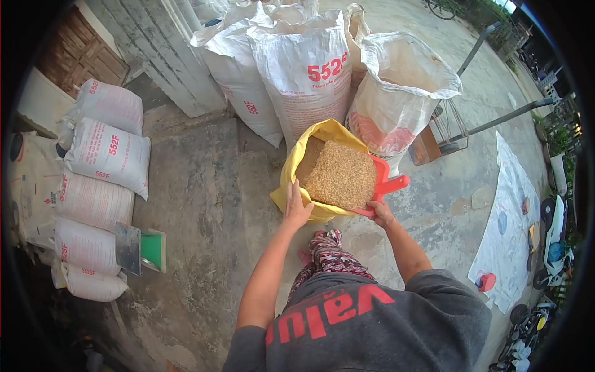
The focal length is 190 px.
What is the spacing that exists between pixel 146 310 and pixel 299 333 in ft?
6.359

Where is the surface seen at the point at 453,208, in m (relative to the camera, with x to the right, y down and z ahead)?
(1.409, 0.164, 1.294)

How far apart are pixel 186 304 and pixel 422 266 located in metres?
1.592

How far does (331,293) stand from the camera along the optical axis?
0.998 feet

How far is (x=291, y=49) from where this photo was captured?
22.15 inches

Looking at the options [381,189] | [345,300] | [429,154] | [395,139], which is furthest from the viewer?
[429,154]

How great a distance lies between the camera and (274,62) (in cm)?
62.7

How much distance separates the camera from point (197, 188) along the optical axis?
4.248 feet

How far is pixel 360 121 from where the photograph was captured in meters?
0.737

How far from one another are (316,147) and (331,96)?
28.6 cm

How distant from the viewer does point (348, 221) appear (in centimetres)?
133.9

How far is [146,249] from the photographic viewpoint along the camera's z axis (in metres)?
0.996

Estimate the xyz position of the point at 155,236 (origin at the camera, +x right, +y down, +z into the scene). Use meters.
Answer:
(-1.108, 0.356, 1.130)

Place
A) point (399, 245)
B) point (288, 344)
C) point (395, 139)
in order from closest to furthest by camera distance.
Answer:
point (288, 344) → point (399, 245) → point (395, 139)

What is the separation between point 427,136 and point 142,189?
243.8cm

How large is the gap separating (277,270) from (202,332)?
1396 mm

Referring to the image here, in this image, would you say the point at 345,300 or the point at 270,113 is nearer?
the point at 345,300

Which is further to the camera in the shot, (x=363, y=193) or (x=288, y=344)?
(x=363, y=193)

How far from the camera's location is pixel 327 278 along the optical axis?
0.448 m

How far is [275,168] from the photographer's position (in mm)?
1413

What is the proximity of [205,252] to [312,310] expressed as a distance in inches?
48.07

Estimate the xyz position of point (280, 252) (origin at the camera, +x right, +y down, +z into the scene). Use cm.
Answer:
(-4.2, 14.0, 41.5)

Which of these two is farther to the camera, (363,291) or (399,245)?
(399,245)
